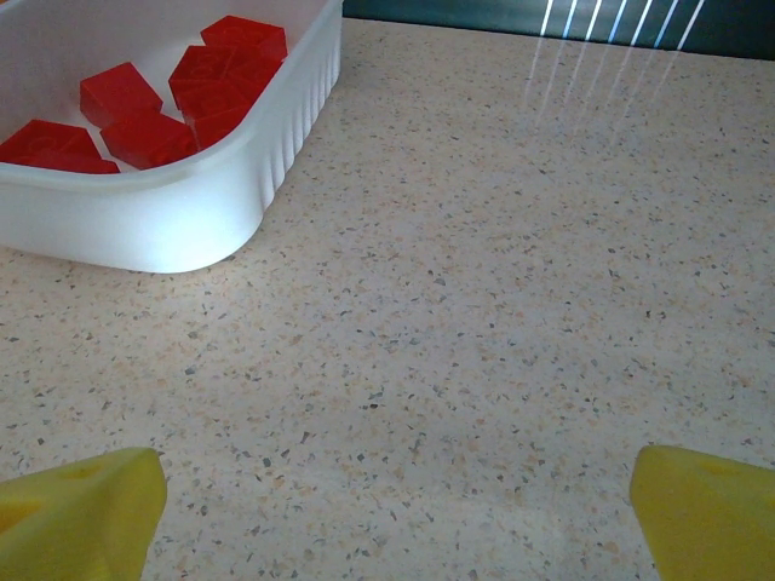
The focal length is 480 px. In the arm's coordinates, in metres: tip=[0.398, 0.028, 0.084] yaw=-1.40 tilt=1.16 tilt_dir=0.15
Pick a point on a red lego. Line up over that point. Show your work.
Red lego: pixel (114, 93)
Going straight down, the gripper lands at: (385, 555)
Error right in the picture ~ -0.157 m
Error up in the picture ~ 0.229 m
Picture right, in the arm's axes = (cos(yaw), sin(yaw)) = (cos(-1.40), sin(-1.40)) = (0.170, -0.985)
Picture up, in the arm's axes = (-sin(yaw), cos(yaw)) = (0.985, 0.170)
Move = error right * picture right + error up * picture up = -0.157 * (0.170, -0.985) + 0.229 * (0.985, 0.170) = (0.199, 0.194) m
New position = tip + move = (0.398, 0.028) + (0.199, 0.194) = (0.597, 0.222) m
Distance to move = sqrt(0.199**2 + 0.194**2) = 0.278 m
Lined up already (within 0.02 m)? 0.278 >= 0.02, so no
